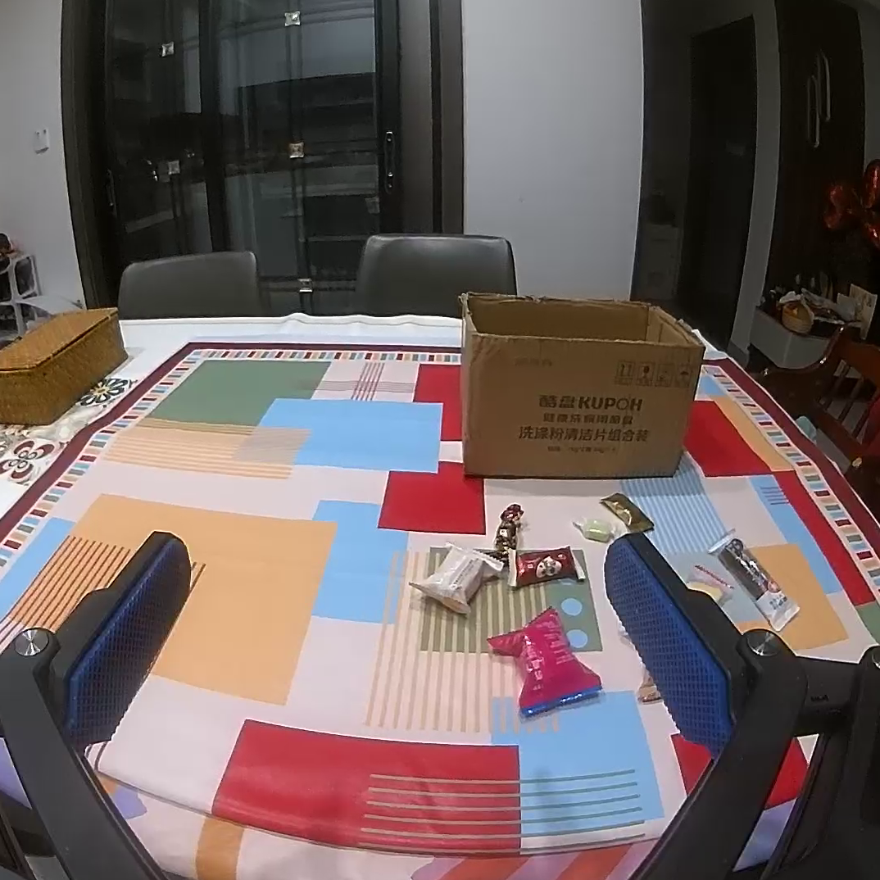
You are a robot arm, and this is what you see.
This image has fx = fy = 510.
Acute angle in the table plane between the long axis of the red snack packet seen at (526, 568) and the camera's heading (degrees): 82
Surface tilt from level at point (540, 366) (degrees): 89
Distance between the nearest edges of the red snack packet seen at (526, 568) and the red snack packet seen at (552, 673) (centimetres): 4.6
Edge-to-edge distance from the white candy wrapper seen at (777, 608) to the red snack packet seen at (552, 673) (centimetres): 17.0
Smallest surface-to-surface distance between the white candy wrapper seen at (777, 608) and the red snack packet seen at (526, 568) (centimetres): 13.7
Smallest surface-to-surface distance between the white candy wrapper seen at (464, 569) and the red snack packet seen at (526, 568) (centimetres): 1.0
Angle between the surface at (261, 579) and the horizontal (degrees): 0
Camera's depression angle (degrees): 32
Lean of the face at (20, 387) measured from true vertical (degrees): 3
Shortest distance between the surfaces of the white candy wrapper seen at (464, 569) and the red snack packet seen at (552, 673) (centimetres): 3.4
